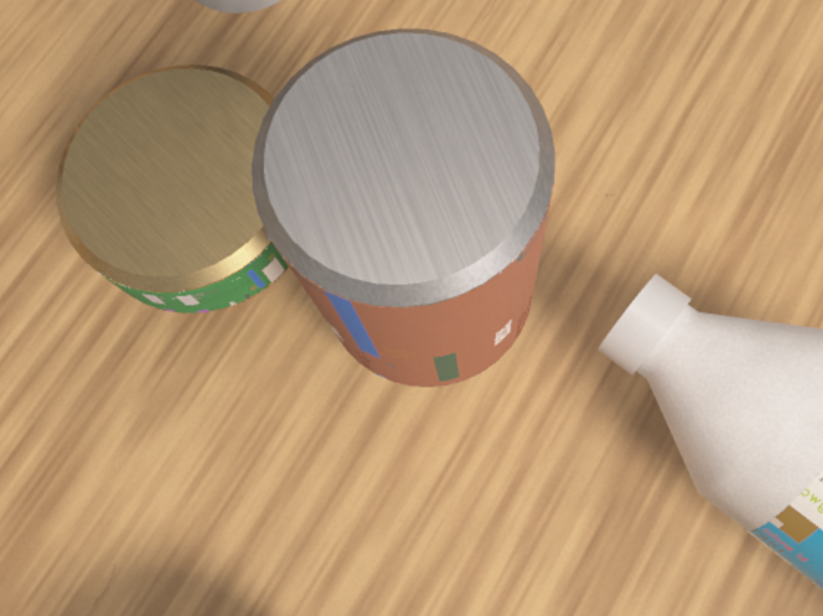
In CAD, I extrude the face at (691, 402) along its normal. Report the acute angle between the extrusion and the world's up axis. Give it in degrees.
54°

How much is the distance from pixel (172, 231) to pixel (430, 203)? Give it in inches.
4.7 inches

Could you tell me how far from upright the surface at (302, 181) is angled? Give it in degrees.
90°

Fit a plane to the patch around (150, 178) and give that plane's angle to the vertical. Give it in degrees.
90°

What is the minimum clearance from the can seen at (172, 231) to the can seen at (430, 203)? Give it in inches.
0.4 inches

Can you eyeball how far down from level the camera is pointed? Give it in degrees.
74°

